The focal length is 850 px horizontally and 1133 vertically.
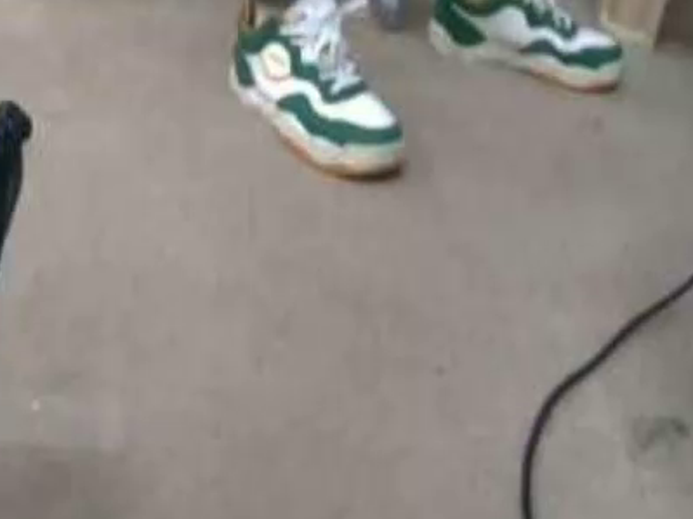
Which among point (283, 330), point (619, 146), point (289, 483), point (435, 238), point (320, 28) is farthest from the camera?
point (619, 146)

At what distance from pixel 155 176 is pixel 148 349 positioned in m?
0.242

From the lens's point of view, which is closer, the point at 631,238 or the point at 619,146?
the point at 631,238

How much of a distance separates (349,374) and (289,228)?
7.53 inches

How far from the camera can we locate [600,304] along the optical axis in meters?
0.850

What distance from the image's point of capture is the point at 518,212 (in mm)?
963

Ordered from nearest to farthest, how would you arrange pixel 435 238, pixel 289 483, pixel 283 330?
pixel 289 483 < pixel 283 330 < pixel 435 238

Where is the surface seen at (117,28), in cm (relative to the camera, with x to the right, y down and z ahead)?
(-32.8, -24.9, 119.9)

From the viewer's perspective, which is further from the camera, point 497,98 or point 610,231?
point 497,98

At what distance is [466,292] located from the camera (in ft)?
2.763

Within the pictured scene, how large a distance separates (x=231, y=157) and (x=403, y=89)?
29.1 cm

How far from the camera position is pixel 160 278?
80.3cm

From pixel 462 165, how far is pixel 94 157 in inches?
16.90

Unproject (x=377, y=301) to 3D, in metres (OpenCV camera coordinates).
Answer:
(0.030, 0.029, 0.818)

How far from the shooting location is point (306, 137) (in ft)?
3.244

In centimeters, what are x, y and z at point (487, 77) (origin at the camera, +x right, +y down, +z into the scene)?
(20.3, -19.8, 122.0)

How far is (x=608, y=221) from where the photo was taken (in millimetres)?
966

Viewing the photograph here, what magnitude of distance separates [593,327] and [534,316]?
55 mm

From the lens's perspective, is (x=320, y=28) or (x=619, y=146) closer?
(x=320, y=28)

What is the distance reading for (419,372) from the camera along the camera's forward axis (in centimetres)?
74.8

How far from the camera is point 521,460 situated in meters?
0.683

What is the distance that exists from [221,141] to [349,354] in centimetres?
33.1

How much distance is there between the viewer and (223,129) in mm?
1023
